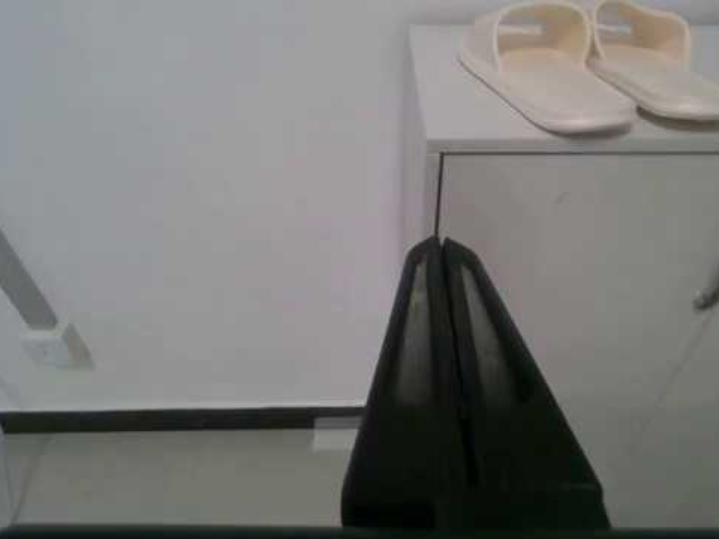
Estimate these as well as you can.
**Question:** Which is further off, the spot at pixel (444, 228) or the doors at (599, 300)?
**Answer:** the doors at (599, 300)

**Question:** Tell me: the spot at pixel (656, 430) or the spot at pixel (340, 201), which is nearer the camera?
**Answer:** the spot at pixel (656, 430)

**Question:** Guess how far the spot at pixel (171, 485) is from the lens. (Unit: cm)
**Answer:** approx. 69.0 centimetres

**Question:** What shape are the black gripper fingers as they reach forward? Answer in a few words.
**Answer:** Long and tapering to a point.

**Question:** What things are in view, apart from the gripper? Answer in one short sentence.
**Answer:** There is a pair of cream slippers, a white cabinet with a handle, a white wall with a dark baseboard, a wall socket box and a pale floor.

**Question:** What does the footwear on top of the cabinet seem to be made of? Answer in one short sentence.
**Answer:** It seems to be made of soft plastic or foam rubber.

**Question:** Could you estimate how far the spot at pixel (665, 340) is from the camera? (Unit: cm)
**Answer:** approx. 32.1 centimetres

